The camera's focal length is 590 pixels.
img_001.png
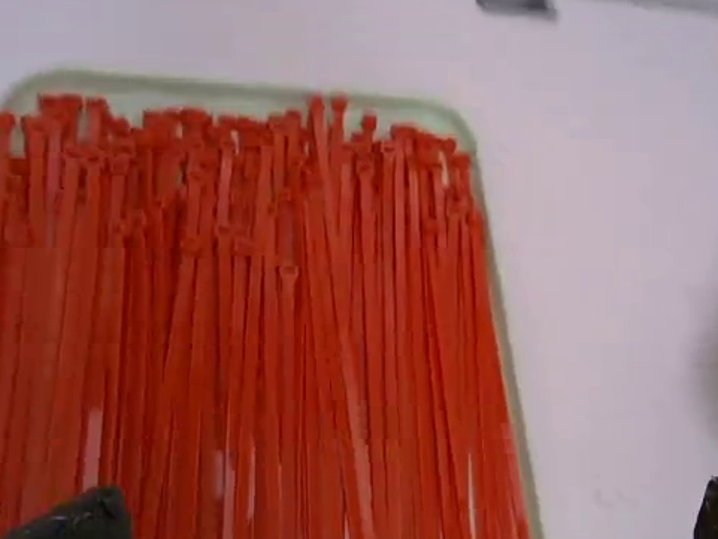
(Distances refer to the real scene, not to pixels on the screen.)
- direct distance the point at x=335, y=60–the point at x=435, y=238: 0.14 meters
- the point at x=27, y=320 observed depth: 0.28 meters
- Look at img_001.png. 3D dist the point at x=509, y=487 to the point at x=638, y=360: 0.12 meters
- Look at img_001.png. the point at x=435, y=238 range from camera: 0.34 meters
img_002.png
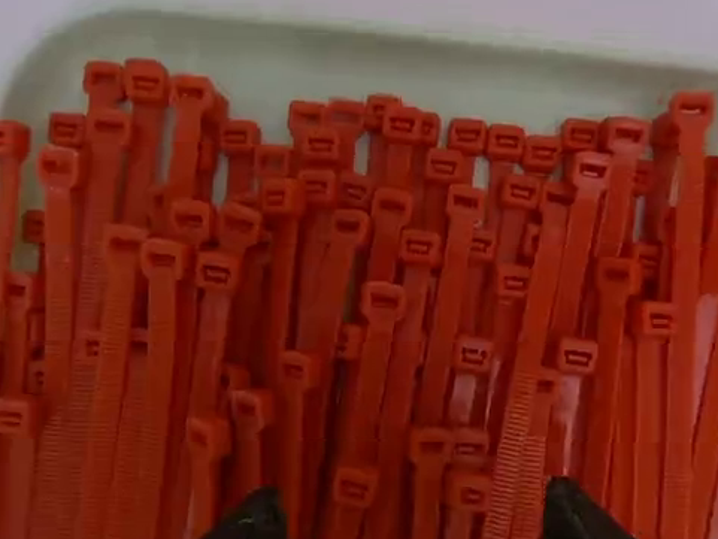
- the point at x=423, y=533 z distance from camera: 0.13 meters
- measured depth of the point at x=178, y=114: 0.14 meters
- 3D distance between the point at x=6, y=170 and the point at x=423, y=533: 0.13 meters
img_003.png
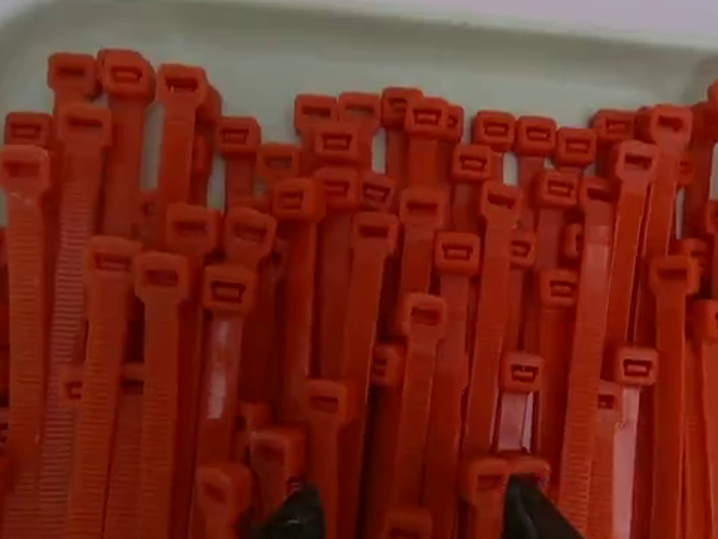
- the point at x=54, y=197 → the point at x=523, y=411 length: 0.10 meters
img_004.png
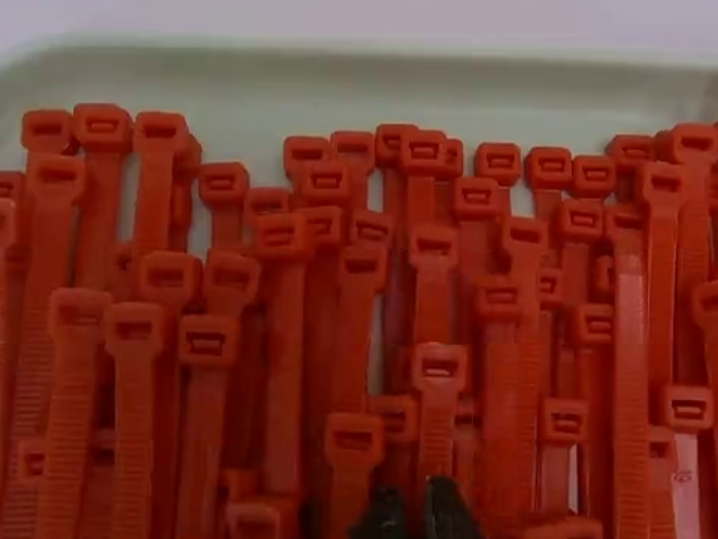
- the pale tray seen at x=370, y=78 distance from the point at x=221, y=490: 0.09 meters
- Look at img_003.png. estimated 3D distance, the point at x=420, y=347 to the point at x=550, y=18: 0.08 meters
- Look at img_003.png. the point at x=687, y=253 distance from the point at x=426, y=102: 0.07 meters
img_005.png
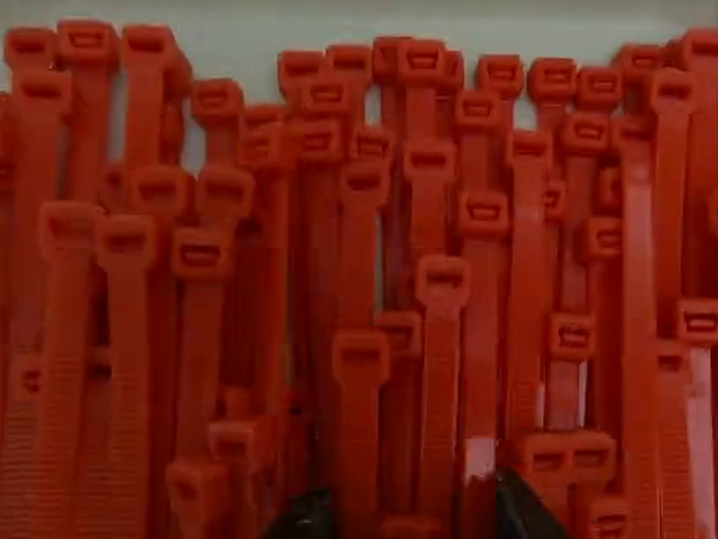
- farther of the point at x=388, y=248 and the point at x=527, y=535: The point at x=388, y=248
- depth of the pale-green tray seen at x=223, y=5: 0.12 meters
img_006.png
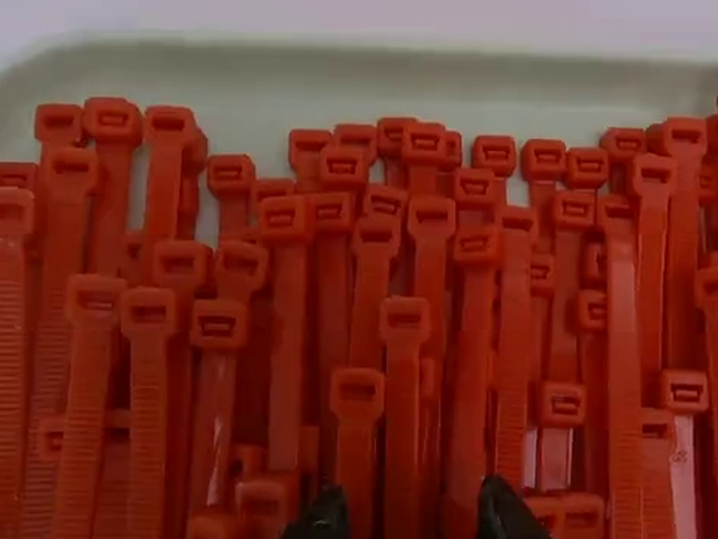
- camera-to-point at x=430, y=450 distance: 0.10 meters
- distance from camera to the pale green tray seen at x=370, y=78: 0.13 meters
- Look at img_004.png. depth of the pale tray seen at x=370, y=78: 0.13 meters
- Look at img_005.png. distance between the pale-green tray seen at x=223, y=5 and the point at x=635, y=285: 0.10 meters
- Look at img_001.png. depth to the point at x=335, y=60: 0.38 meters
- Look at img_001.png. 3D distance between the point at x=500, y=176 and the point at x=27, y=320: 0.27 meters
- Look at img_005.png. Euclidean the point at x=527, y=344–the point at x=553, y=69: 0.06 meters
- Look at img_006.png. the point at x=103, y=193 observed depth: 0.12 meters
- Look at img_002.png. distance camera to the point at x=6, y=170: 0.14 meters
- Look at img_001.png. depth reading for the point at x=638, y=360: 0.34 meters
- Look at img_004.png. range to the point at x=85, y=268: 0.11 meters
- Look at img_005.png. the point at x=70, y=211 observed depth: 0.09 meters
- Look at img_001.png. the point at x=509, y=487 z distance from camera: 0.29 meters
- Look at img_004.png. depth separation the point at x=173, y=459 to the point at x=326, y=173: 0.02 meters
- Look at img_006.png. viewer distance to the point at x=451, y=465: 0.10 meters
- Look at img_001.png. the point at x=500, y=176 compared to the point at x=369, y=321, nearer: The point at x=369, y=321
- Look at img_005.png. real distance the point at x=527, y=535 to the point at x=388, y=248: 0.05 meters
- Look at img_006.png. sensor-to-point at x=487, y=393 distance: 0.11 meters
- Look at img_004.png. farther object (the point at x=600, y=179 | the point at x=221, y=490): The point at x=600, y=179
